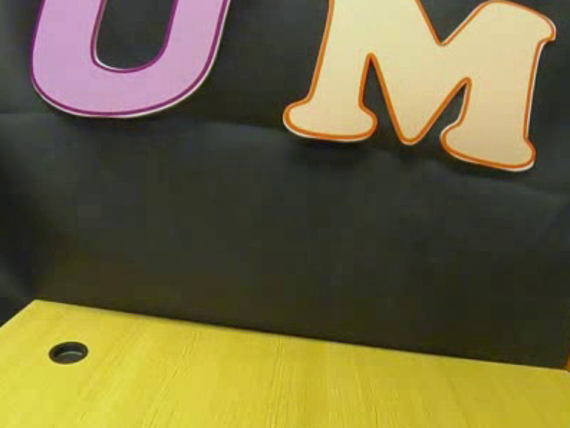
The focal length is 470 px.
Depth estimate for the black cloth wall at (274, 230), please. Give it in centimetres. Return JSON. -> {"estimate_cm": 61.6}
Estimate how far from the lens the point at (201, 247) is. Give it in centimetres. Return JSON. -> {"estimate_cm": 62.3}
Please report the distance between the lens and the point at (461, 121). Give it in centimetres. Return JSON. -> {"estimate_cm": 57.1}
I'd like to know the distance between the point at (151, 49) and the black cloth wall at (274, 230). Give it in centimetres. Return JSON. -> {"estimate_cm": 32.3}
